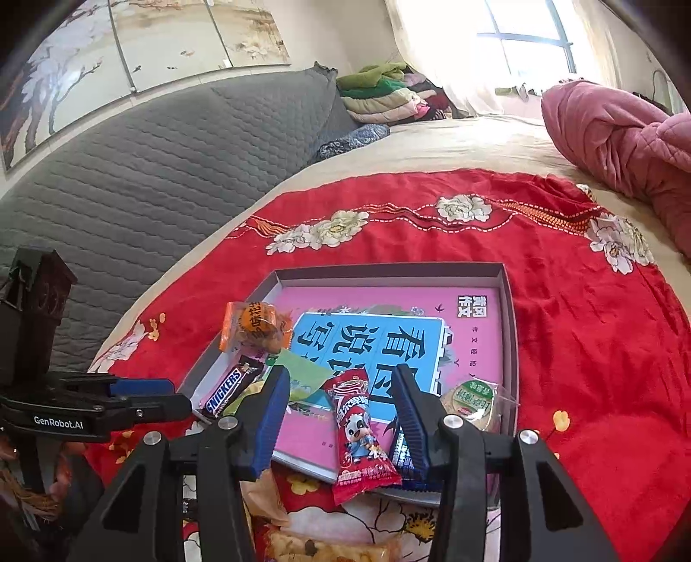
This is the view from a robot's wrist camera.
> Let me know the depth of the blue packet at pixel (400, 454).
A. 0.041 metres
B. 0.139 metres
C. 0.076 metres
B. 0.139 metres
> Report the depth value at the spot at (210, 310).
A. 0.378 metres
B. 0.747 metres
A. 0.378 metres
> How far are the blue packet at pixel (400, 454) and the spot at (250, 498) from each other?
A. 0.106 metres
B. 0.204 metres
A. 0.106 metres
> If I drew a straight line from the spot at (210, 310) to the red milk-candy packet at pixel (361, 437), how long would it be?
A. 0.882 metres
B. 0.197 metres
C. 0.324 metres
D. 0.535 metres
C. 0.324 metres
